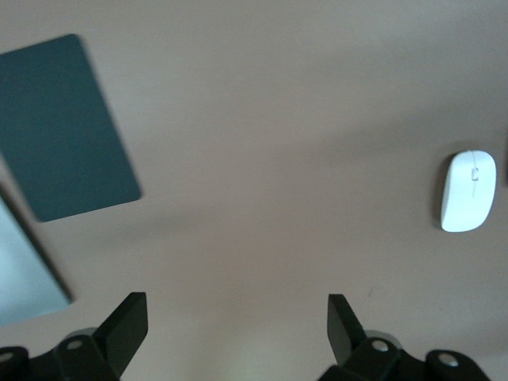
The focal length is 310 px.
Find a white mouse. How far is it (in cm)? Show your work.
Location: (470, 186)
Endpoints: (462, 231), (476, 150)
Size in the image = sqrt((476 - 462)**2 + (231 - 150)**2) = 82 px
Real size ~ 10.8 cm
Depth = focal length * real size / size in the image = 310 * 10.8 / 82 = 40.8 cm
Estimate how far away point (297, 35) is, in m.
0.345
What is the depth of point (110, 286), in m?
0.465
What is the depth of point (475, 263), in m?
0.450
